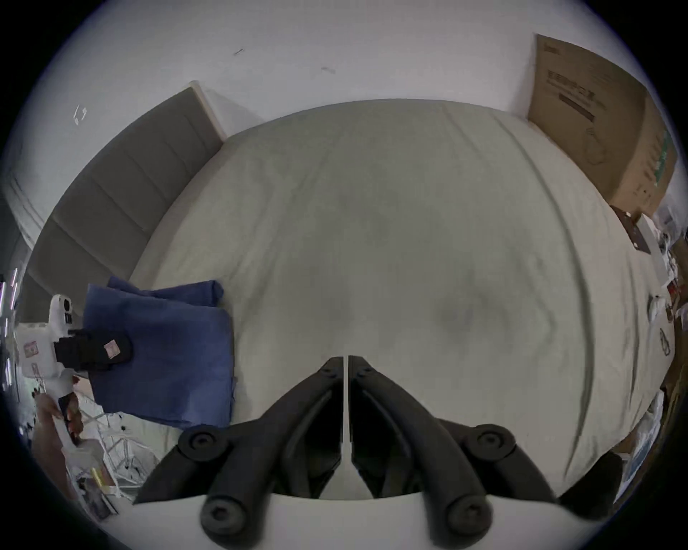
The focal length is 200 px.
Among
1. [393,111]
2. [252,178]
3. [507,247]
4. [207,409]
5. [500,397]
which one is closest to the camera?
[500,397]

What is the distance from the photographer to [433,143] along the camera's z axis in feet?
1.206

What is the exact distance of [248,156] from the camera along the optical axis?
1.664 ft

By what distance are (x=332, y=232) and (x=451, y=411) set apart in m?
0.262

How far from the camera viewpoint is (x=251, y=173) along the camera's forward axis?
1.431 ft

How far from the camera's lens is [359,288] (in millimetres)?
233

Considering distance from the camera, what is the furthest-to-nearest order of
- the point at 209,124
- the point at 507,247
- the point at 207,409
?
the point at 209,124
the point at 507,247
the point at 207,409

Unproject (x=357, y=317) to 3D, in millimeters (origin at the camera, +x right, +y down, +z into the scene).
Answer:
(15, 45, 217)

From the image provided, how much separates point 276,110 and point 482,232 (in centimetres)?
95.0

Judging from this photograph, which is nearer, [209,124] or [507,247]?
[507,247]

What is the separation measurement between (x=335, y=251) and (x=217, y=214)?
1.000ft

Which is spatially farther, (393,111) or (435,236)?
(393,111)

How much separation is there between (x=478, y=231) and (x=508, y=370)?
18.5 cm

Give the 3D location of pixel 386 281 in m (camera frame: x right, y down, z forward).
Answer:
(0.049, 0.008, 0.231)

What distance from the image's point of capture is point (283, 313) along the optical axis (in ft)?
0.768

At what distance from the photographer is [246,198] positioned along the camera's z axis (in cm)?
37.6

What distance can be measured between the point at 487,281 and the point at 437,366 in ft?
0.390

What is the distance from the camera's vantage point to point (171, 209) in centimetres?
48.5

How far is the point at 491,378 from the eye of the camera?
15.6 cm

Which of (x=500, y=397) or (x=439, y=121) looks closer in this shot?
(x=500, y=397)

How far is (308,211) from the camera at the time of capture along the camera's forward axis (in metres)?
0.314

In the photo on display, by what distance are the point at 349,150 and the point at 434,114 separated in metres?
0.368

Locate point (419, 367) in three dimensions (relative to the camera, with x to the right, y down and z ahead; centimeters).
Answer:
(7.5, 9.1, 18.0)
